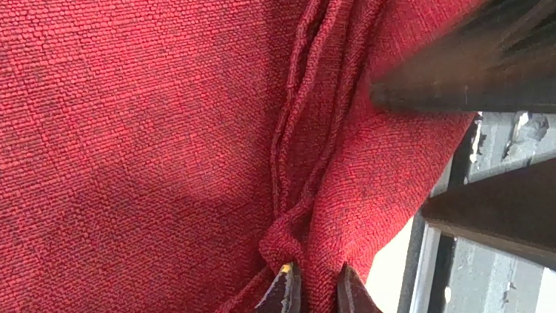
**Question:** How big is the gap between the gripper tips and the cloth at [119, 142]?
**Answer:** 7.0 cm

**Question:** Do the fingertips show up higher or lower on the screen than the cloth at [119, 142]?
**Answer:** lower

